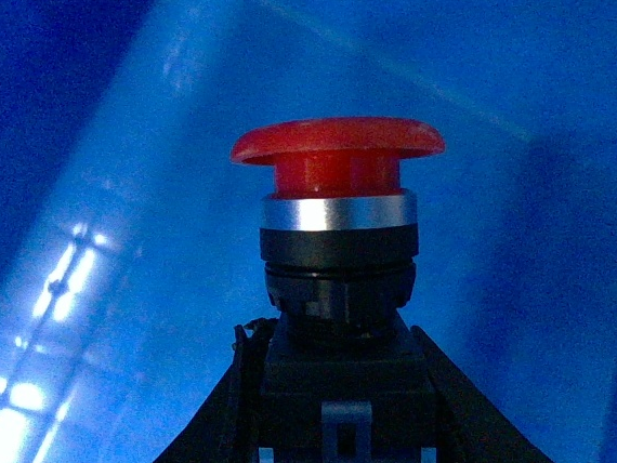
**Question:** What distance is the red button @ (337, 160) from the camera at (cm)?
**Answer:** Approximately 7.7cm

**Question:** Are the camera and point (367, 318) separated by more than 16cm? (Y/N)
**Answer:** N

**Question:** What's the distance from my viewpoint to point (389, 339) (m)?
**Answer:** Approximately 0.082m

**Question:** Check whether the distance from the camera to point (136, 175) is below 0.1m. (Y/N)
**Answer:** N

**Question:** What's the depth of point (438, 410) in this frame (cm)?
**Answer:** Approximately 7.6cm

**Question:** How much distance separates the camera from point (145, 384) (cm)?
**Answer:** Approximately 18.8cm

